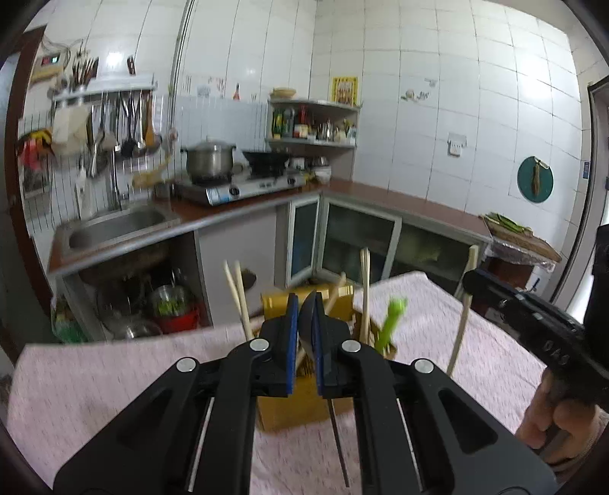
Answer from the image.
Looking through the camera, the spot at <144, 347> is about 0.308m away.
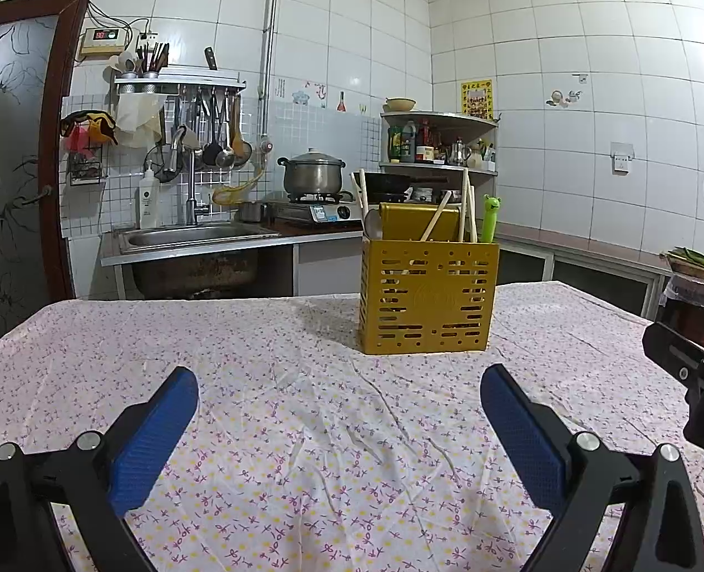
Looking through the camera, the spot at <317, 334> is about 0.423m away.
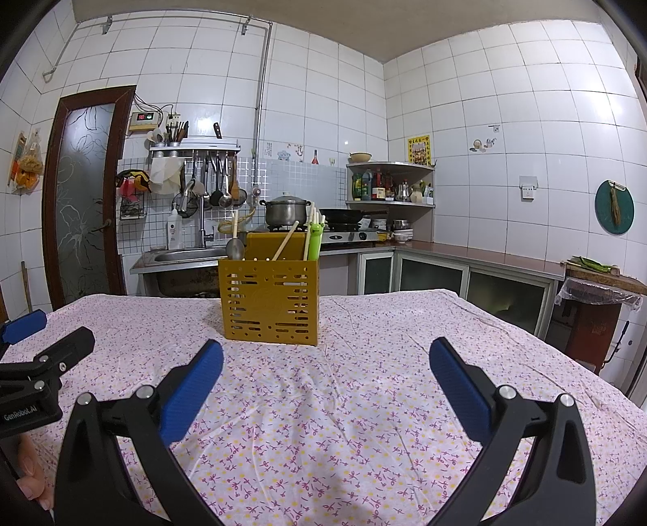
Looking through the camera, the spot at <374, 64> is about 2.022m away.
